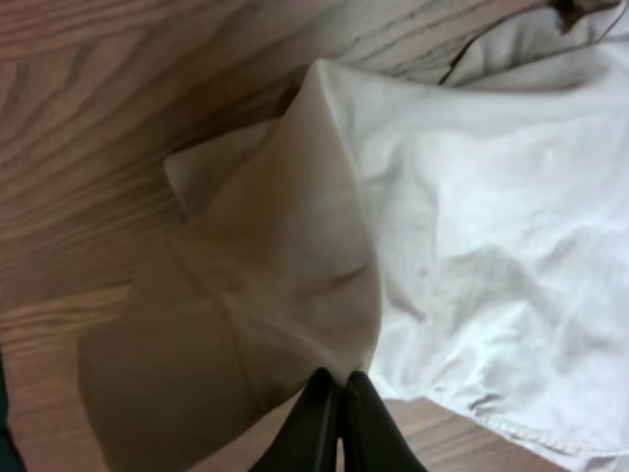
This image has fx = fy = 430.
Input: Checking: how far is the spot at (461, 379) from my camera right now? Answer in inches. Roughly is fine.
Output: 10 in.
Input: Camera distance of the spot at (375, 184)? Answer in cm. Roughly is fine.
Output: 22 cm.
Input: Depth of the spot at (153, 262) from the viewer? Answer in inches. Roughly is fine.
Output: 10 in.
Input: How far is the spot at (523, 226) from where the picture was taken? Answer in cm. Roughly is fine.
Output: 23 cm.
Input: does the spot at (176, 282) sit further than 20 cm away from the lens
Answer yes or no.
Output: Yes.
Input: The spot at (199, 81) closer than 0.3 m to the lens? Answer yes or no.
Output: Yes.
